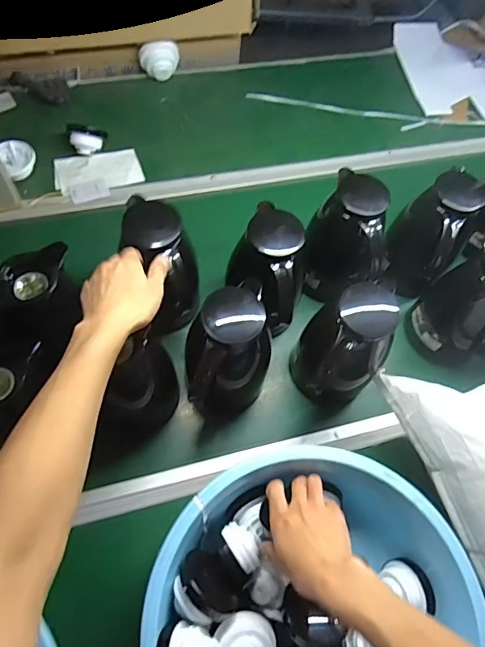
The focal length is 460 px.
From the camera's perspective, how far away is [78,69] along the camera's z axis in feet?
3.375

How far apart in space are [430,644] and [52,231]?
2.229ft

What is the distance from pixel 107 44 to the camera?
0.992 m

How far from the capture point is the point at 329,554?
17.68 inches

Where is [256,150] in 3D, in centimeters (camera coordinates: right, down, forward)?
(3.2, -39.8, 104.8)

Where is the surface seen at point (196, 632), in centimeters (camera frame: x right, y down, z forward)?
(-4.8, 32.2, 47.6)

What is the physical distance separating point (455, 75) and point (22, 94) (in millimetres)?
1028

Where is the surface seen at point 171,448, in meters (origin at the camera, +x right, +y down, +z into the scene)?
(-0.104, 0.183, 0.669)

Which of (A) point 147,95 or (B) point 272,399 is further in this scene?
(A) point 147,95

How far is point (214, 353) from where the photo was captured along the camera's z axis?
0.563 metres

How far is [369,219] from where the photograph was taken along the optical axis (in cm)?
66.0

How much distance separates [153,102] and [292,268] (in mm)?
637

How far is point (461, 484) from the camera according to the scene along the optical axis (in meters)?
0.559

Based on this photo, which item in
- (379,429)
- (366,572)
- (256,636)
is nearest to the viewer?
(366,572)

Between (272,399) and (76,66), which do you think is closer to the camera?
(272,399)

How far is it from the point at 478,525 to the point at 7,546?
20.20 inches

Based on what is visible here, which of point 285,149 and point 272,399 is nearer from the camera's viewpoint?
point 272,399

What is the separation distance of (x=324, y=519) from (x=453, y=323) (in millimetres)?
428

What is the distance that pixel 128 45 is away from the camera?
101.0 centimetres

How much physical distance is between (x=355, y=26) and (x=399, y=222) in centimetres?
149.6

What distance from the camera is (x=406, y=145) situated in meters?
1.057

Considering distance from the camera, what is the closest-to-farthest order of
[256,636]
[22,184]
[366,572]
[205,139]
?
1. [366,572]
2. [256,636]
3. [22,184]
4. [205,139]

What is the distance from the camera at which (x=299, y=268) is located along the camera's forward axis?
65.6 cm
